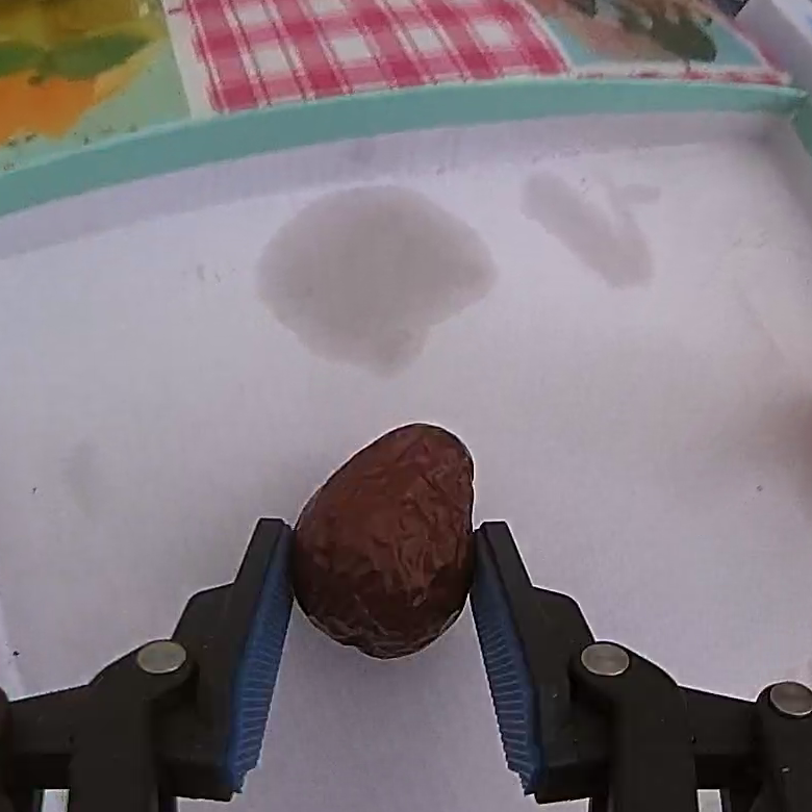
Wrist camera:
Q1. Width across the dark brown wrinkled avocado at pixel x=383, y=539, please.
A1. Maybe 3.2 cm.

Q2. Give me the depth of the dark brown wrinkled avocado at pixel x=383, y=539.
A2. Somewhere near 10.6 cm.

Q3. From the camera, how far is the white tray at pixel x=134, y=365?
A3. Roughly 14.3 cm from the viewpoint.

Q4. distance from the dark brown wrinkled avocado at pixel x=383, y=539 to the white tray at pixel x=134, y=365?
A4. Straight line: 7.5 cm.

